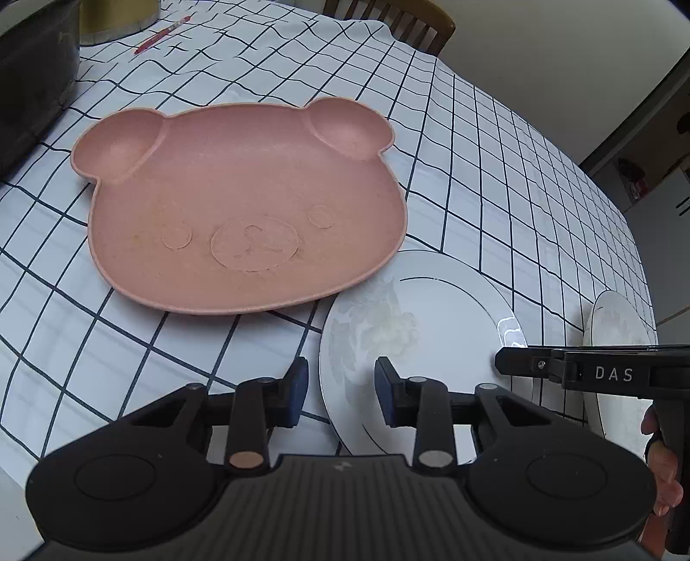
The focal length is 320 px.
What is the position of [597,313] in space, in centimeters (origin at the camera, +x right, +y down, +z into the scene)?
(26.7, 2.6, 25.7)

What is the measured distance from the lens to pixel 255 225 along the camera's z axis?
0.644ft

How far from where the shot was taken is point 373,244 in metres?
0.196

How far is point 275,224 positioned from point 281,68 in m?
0.219

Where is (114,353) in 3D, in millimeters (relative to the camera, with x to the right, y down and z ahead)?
(-123, 35, 141)

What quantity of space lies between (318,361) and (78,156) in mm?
210

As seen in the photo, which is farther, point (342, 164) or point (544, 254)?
point (544, 254)

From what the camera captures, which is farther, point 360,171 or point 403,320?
point 360,171

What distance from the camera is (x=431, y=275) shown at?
21.5 cm

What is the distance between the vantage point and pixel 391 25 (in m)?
0.803

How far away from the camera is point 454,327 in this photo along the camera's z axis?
208 mm

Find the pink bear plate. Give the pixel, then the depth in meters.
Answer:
[242, 207], 0.199 meters

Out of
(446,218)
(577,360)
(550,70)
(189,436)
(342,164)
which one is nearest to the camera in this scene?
(189,436)

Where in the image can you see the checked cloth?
(495, 172)

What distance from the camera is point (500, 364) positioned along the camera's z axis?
19.2cm

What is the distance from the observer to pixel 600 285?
31.8 centimetres

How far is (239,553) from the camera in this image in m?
0.035

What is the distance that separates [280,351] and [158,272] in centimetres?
8.1

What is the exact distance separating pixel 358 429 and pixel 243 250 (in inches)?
4.78
